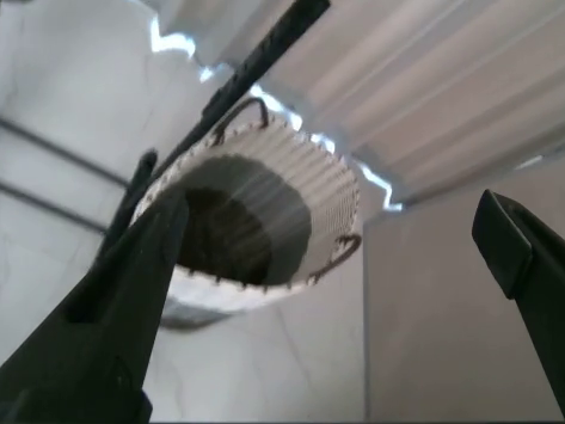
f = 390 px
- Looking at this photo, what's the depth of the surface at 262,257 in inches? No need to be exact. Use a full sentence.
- From where the picture was taken, the surface at 262,257 is about 42 inches away.
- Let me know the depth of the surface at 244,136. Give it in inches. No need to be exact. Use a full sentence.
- The camera sees the surface at 244,136 at a depth of 31 inches.
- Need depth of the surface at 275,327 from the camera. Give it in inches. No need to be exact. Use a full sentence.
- The distance from the camera to the surface at 275,327 is 45 inches.
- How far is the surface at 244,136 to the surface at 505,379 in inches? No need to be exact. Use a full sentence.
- From the surface at 244,136 to the surface at 505,379 it is 36 inches.
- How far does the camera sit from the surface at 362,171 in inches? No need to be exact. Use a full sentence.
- The surface at 362,171 appears at a camera distance of 70 inches.
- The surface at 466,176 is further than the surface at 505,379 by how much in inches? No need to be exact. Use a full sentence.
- From the camera, the surface at 466,176 is more distant than the surface at 505,379 by 26 inches.
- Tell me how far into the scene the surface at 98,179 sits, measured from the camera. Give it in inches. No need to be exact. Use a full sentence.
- The estimated depth of the surface at 98,179 from the camera is 39 inches.
